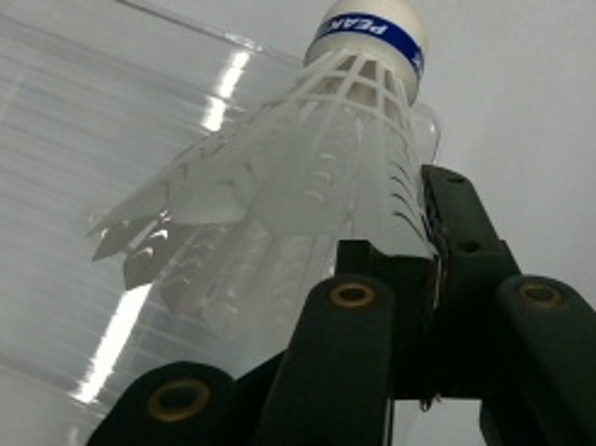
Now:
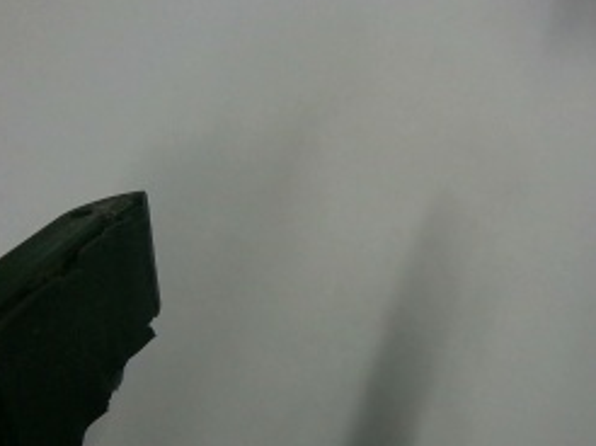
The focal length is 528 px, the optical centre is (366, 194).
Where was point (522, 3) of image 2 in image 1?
out of view
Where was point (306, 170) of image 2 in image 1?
out of view
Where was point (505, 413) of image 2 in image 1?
out of view
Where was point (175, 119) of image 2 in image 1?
out of view
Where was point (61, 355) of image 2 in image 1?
on the gripper
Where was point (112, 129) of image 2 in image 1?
out of view
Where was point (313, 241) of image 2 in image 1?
out of view
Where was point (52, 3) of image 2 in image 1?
out of view
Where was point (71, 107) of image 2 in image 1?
out of view
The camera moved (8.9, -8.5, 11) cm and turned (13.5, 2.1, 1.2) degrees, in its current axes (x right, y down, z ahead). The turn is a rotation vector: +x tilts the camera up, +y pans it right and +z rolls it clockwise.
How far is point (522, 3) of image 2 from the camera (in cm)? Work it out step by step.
Same point in image 1: out of view, so can't triangulate
Depth ≈ 25.5 cm
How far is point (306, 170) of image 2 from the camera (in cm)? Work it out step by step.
Same point in image 1: out of view, so can't triangulate
Depth ≈ 21.0 cm
